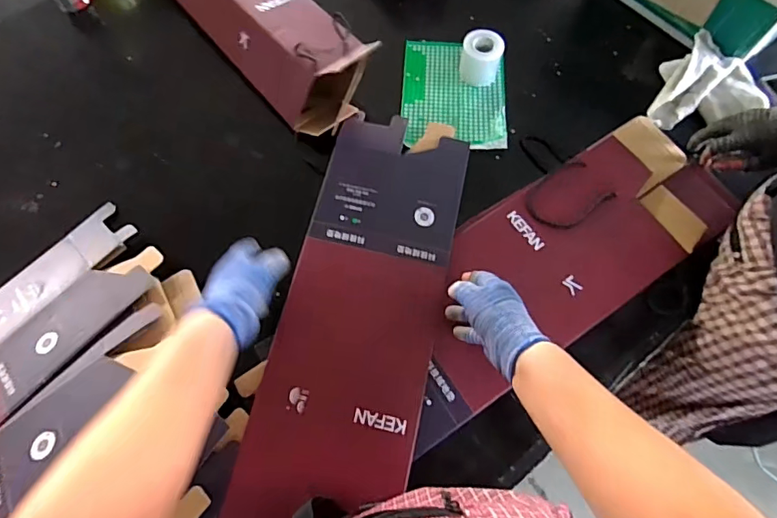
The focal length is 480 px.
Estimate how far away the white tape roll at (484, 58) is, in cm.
77.2
